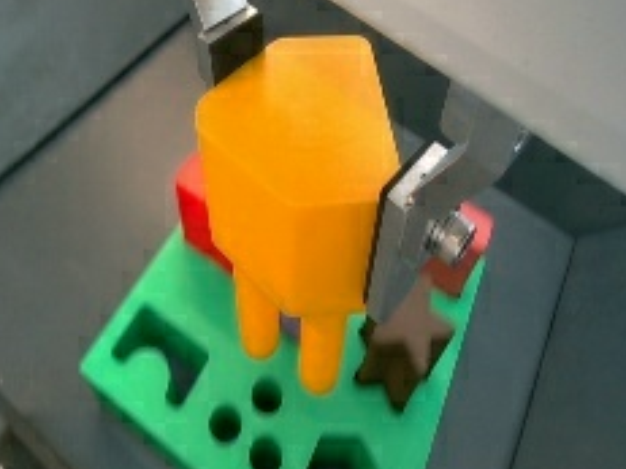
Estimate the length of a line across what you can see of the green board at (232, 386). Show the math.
Physical size ≈ 23.9 cm
Edge pixels: (93, 345), (428, 445)
Size in the image = √((428 − 93)² + (445 − 345)²) = 350 px
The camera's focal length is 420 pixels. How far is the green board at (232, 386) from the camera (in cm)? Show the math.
Depth = focal length × physical size ÷ size in the image = 420 × 23.9 ÷ 350 = 28.7 cm
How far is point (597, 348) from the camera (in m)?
0.339
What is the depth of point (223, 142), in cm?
12.4
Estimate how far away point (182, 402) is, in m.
0.333
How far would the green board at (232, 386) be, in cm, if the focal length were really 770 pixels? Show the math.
Depth = focal length × physical size ÷ size in the image = 770 × 23.9 ÷ 350 = 52.6 cm
